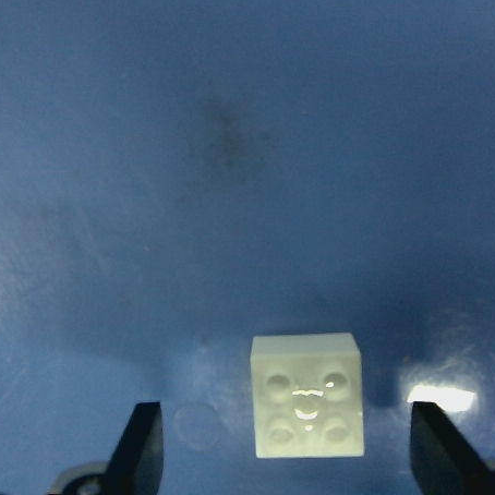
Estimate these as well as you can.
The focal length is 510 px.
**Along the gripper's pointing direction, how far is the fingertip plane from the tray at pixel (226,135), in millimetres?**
10 mm

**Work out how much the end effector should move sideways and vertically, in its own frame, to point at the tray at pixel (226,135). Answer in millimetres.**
20 mm left and 88 mm up

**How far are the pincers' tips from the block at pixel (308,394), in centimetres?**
1.6 cm

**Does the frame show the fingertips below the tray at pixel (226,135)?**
yes

